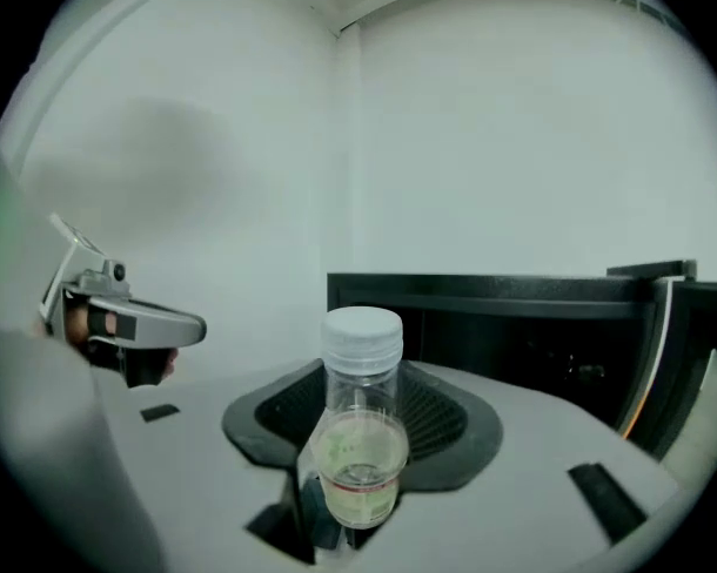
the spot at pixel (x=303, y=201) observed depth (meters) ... 0.57
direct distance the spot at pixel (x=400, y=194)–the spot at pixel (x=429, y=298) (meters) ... 0.48
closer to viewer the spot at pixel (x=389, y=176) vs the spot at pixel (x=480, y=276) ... spot at pixel (x=480, y=276)
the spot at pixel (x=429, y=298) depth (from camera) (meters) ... 0.16
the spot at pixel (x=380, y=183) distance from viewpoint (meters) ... 0.55
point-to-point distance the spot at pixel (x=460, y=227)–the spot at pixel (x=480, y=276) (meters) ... 0.38
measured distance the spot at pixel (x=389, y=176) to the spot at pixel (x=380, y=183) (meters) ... 0.04
